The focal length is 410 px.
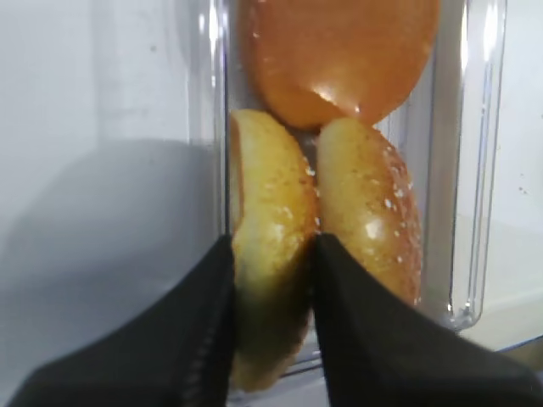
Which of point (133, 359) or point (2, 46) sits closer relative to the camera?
point (133, 359)

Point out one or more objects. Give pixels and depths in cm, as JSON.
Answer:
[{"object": "smooth seedless bun", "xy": [336, 54], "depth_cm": 17.6}]

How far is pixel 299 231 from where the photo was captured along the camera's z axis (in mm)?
112

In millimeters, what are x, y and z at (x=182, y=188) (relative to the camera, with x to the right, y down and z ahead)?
(-40, 2, 185)

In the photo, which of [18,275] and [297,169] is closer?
[297,169]

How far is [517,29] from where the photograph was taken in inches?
9.95

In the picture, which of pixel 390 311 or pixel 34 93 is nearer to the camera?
pixel 390 311

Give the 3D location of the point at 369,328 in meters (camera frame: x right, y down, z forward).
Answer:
(0.016, 0.024, 0.071)

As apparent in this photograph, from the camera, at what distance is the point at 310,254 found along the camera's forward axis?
116mm

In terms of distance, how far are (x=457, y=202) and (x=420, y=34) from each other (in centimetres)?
11.1

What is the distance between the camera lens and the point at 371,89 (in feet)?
0.616

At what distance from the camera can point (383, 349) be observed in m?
0.062

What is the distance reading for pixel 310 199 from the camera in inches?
4.82

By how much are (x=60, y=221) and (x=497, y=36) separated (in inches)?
9.91

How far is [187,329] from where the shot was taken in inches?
2.77

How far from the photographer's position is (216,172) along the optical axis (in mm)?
191

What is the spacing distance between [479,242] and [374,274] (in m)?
0.165
